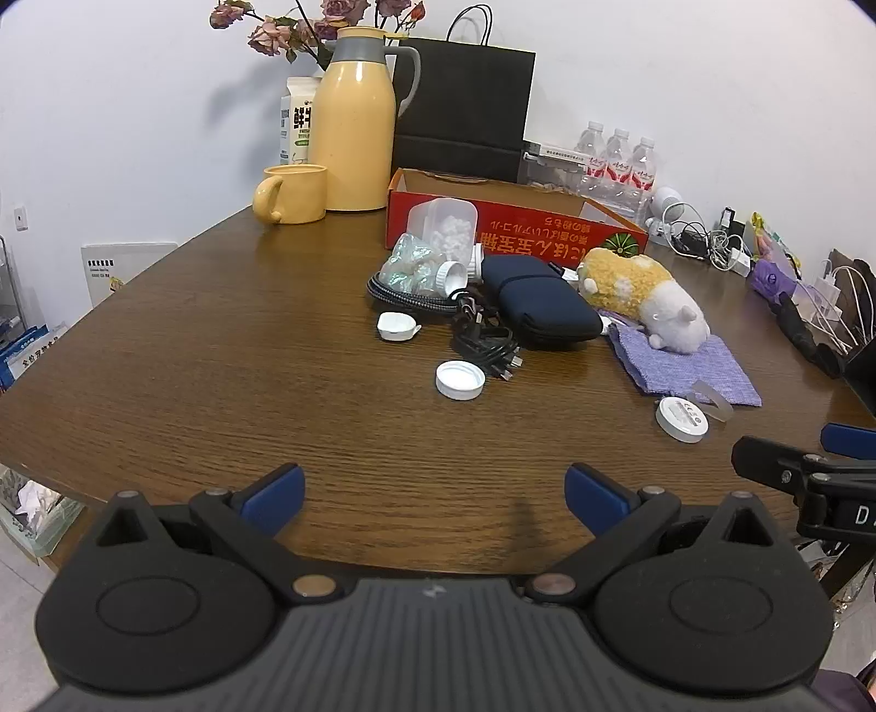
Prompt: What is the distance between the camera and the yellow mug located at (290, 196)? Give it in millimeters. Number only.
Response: 510

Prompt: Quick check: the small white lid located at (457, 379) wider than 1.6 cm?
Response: yes

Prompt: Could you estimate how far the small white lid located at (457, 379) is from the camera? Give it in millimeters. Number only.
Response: 251

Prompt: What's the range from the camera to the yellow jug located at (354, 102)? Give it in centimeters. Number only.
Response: 51.3

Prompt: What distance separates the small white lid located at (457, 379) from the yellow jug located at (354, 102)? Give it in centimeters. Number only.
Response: 49.9

